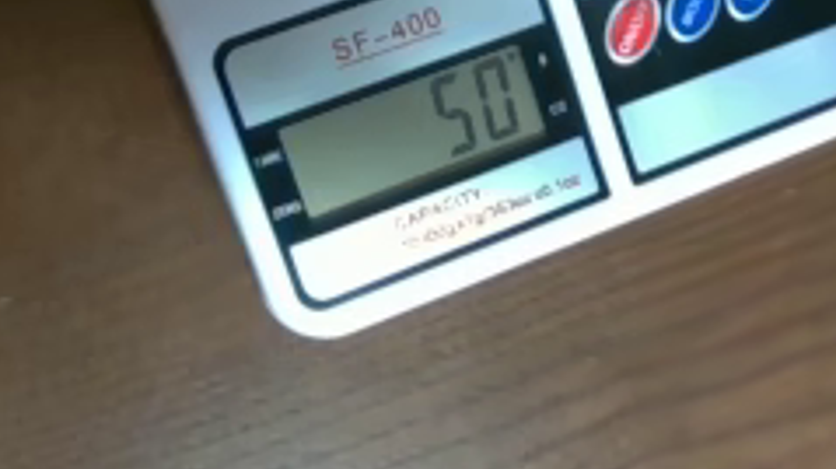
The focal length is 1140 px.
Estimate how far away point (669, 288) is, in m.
0.254
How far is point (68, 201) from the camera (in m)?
0.229
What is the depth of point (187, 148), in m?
0.234
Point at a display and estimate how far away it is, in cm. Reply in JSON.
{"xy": [438, 120], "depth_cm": 22.6}
